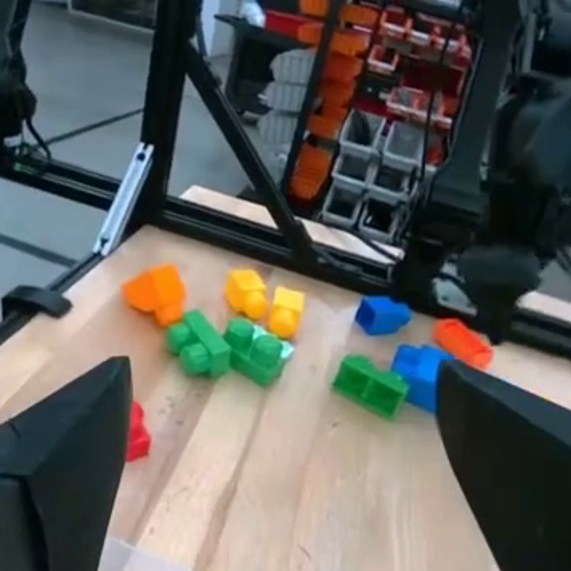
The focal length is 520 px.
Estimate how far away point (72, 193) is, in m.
0.710
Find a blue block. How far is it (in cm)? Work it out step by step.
Pixel: (384, 315)
Edge pixels: (356, 315), (409, 315)
Apparent size = 409 - 356 = 53 px
True size ≈ 6.0 cm
Depth = focal length * true size / apparent size = 520 * 6.0 / 53 = 58.9 cm
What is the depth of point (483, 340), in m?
0.623
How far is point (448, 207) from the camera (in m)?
0.576
